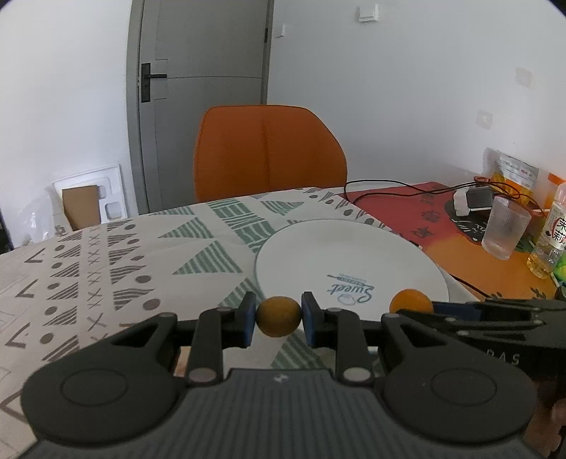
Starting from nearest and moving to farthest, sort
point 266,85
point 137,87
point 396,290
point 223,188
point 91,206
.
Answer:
point 396,290, point 223,188, point 137,87, point 91,206, point 266,85

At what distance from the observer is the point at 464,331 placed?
11.6cm

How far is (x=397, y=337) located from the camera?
76mm

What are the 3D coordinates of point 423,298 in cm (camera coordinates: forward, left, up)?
(18.0, -11.1, -4.9)

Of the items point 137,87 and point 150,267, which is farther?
point 137,87

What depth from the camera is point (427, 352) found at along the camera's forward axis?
0.063 meters

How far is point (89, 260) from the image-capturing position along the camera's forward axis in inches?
11.21

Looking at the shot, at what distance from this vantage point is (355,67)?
91.5cm

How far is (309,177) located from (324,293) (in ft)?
1.891

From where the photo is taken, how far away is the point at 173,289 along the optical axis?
0.259m

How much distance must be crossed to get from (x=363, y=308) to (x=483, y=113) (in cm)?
73.4

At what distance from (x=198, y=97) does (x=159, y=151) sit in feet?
1.320

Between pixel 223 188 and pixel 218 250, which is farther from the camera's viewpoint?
pixel 223 188

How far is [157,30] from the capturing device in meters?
1.005

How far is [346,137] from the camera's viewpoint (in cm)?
108.8

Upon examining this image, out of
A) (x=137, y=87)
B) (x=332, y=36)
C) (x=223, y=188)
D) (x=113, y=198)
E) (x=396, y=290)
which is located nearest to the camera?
(x=396, y=290)

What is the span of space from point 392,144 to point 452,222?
518 mm

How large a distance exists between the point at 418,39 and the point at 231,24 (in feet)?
3.739

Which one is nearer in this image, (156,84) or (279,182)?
(279,182)

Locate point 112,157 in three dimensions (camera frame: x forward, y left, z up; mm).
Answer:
(1253, 978, 458)

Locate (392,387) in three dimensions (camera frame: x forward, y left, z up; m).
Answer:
(0.052, -0.027, -0.036)

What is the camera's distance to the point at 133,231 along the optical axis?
0.352 m

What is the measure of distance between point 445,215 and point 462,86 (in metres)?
0.463
